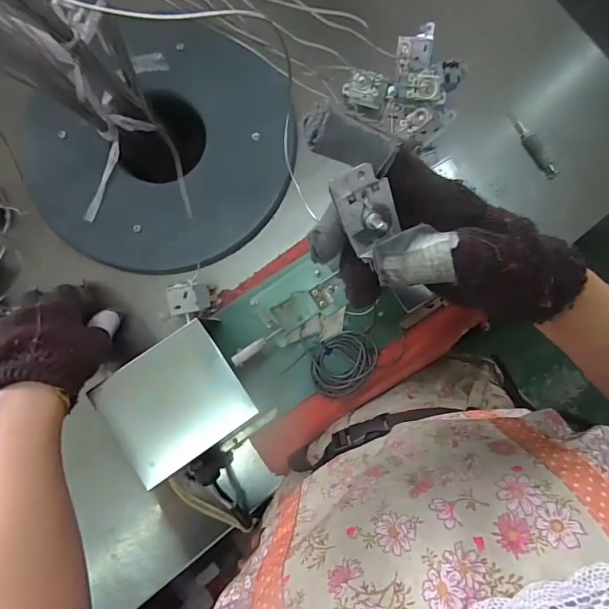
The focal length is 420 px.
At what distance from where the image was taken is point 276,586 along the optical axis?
0.235 m

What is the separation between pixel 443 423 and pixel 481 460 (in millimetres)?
59

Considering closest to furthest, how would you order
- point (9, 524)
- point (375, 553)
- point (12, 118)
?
1. point (375, 553)
2. point (9, 524)
3. point (12, 118)

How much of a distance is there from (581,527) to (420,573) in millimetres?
82

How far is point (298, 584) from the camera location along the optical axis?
0.226 meters

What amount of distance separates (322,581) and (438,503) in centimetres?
7.6

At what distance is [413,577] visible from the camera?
208mm

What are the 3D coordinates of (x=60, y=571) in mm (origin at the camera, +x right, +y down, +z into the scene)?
(-187, 207, 338)

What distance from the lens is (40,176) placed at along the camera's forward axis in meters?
0.515

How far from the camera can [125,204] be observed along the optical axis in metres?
0.510

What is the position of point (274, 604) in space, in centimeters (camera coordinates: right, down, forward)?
(-1.5, 16.3, 22.6)

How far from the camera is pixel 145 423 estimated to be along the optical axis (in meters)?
0.554

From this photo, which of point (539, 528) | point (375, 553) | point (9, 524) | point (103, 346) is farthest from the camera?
point (103, 346)

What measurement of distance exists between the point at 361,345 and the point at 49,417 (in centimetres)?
29.5

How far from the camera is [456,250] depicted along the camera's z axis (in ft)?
0.675

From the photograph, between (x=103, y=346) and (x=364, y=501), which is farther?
(x=103, y=346)

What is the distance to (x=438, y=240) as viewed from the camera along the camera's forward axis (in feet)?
0.694

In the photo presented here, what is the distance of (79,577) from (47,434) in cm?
11.6

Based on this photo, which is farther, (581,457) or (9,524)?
(9,524)

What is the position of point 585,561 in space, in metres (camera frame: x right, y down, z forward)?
(0.128, 0.117, 0.177)

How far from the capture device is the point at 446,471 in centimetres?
24.9

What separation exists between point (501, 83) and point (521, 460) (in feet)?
1.830

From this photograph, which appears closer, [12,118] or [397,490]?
[397,490]
